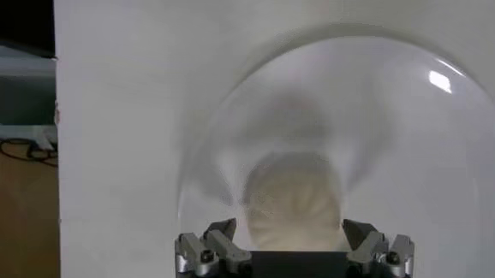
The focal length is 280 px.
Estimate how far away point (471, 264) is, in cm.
27.2
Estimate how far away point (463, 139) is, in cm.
25.5
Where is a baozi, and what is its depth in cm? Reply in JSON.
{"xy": [293, 200], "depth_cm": 25.5}
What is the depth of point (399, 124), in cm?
25.8
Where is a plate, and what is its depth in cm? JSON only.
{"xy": [411, 145], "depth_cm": 26.1}
